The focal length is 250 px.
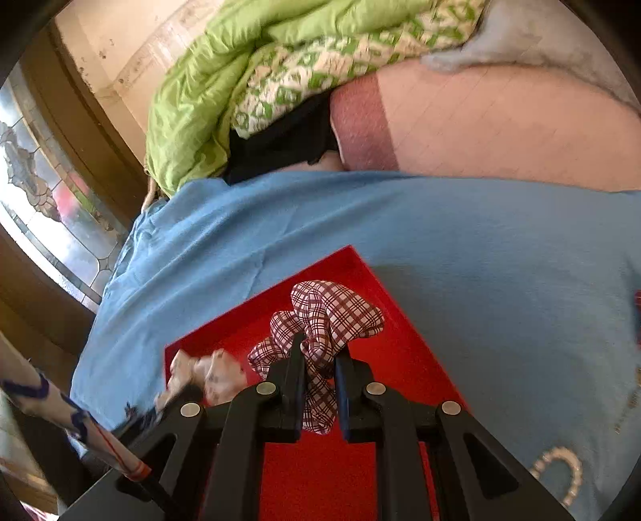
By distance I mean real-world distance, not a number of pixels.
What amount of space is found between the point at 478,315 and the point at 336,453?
0.166 m

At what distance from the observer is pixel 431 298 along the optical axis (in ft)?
0.689

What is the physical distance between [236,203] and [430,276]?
0.295 m

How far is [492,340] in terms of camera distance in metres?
0.164

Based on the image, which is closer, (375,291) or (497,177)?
(375,291)

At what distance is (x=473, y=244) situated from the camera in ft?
0.739

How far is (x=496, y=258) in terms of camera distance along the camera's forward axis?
0.204 meters

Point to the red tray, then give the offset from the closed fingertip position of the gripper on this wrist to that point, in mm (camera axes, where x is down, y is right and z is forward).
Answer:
(401, 353), offset (27, 69, 58)

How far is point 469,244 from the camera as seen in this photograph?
227mm

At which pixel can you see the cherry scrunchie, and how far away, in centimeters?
(208,371), 18.4 centimeters

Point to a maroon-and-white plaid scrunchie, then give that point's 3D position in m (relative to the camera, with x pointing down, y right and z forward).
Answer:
(337, 313), at (0.019, 0.011, 0.124)

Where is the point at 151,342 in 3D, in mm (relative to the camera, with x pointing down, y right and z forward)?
(92, -229, 279)

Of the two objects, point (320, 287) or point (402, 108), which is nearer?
point (320, 287)

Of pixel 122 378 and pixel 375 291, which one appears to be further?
pixel 122 378

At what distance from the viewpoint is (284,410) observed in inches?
2.78

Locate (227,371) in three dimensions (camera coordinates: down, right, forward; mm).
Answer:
(81, -76, 190)

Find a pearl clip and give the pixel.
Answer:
(577,471)

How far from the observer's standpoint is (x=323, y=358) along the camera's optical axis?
0.336 feet

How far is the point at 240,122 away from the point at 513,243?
486 millimetres

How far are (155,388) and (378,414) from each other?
299mm

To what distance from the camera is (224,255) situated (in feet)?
1.100
